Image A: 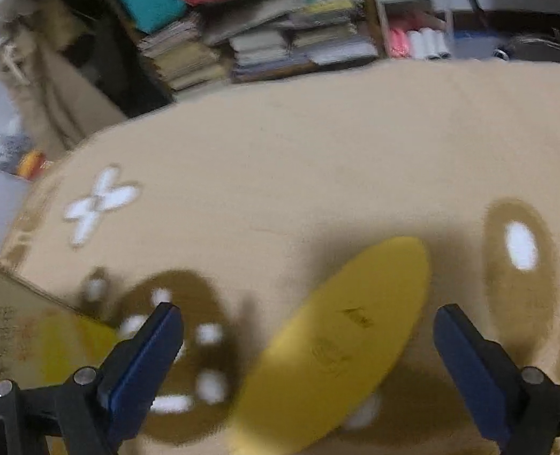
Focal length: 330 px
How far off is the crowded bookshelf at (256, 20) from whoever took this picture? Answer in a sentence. Its depth is about 30.7 inches.
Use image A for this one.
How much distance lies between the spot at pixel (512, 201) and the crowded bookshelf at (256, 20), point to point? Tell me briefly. About 33.7 inches, straight-line.
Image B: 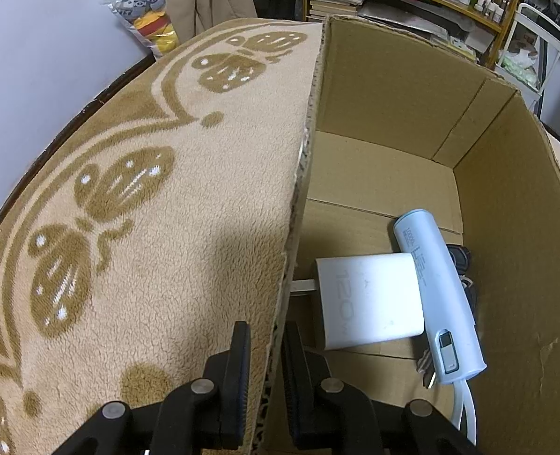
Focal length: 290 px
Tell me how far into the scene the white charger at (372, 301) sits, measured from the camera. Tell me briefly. Depth: 5.8 inches.
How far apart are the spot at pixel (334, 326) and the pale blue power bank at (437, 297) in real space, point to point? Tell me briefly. About 2.5 inches, straight-line.
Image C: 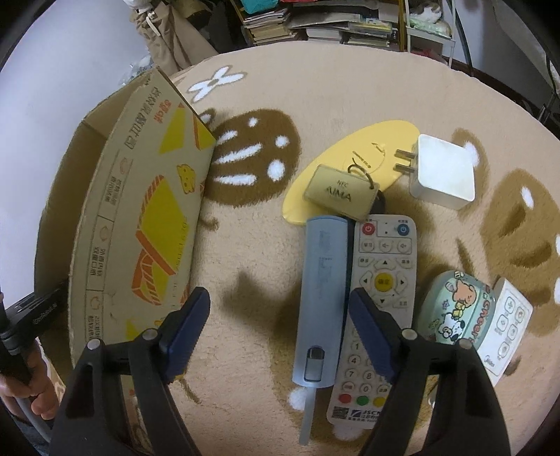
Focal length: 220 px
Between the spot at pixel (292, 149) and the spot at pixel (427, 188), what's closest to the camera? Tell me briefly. Should be the spot at pixel (427, 188).
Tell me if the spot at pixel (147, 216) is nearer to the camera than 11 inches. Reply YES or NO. YES
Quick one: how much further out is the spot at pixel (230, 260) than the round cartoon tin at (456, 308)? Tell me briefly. Roughly 3.0 inches farther from the camera.
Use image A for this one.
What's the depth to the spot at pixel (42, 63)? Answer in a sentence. The depth is 28.1 inches.
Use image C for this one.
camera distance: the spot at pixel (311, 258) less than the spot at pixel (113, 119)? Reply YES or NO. YES
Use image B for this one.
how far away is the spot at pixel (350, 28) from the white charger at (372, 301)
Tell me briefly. roughly 6.4 inches
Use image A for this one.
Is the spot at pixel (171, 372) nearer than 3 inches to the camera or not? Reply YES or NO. NO
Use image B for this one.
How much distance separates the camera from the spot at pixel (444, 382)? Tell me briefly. Roughly 4.8 inches.
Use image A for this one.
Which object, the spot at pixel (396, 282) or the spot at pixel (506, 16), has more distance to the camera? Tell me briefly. The spot at pixel (506, 16), by depth.
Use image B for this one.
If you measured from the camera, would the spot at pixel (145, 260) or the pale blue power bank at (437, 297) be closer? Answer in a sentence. The pale blue power bank at (437, 297) is nearer.
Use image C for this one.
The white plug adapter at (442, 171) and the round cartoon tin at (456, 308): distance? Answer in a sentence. That's roughly 3.6 inches.
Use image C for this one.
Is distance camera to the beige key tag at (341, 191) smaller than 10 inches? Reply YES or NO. YES
